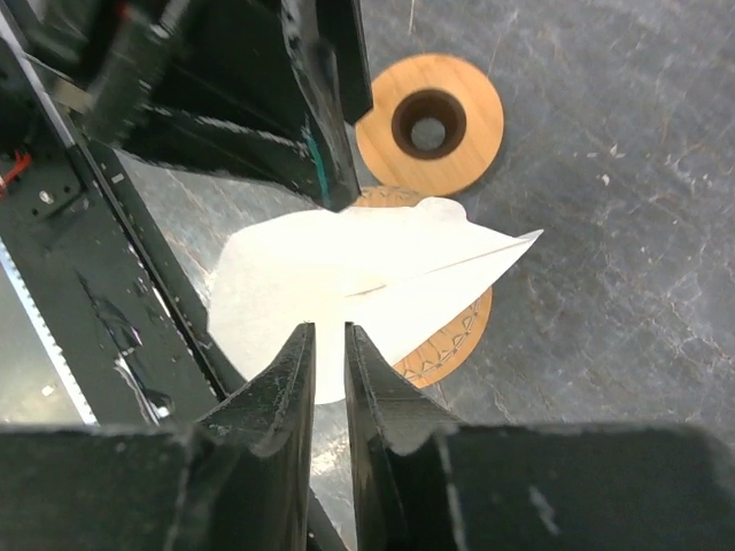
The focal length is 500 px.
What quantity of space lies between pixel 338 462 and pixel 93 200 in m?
0.339

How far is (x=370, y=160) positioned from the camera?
41.5 cm

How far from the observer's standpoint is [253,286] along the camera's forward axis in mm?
188

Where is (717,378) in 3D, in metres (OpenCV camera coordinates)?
(0.274, 0.081, 0.405)

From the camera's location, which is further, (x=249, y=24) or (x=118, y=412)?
(x=118, y=412)

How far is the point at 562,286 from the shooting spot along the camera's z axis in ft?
1.376

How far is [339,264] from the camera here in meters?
0.178

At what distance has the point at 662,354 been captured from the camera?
0.409 m

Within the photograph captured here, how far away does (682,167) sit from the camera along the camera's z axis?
1.363 feet

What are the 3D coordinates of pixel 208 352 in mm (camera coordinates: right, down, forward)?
(-149, 72, 453)

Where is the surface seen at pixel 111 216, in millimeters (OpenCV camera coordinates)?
(-247, -57, 461)

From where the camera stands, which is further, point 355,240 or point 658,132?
point 658,132

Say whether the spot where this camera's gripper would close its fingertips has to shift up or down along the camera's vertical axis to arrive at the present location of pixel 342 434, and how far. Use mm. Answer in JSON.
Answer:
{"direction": "down", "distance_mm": 121}

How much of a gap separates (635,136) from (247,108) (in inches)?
15.28

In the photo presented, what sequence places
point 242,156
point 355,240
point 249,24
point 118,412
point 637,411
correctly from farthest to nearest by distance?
point 118,412
point 637,411
point 355,240
point 242,156
point 249,24

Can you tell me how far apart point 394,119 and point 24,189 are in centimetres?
36.7

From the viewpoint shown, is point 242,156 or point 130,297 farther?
point 130,297

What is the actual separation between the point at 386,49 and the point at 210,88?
356 mm

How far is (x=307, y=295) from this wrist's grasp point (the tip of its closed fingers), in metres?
0.036

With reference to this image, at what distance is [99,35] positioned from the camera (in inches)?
4.34

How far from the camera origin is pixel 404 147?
419 millimetres

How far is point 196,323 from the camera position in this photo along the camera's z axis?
0.454 metres

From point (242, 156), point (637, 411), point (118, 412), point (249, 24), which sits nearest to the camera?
point (249, 24)

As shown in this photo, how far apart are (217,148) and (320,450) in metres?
0.345

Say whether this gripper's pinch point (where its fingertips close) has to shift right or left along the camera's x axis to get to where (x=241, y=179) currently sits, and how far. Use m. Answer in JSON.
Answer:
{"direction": "left", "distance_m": 0.029}

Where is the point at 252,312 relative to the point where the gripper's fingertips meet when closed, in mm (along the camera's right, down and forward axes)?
(-33, -4, 40)

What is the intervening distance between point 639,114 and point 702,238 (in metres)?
0.113
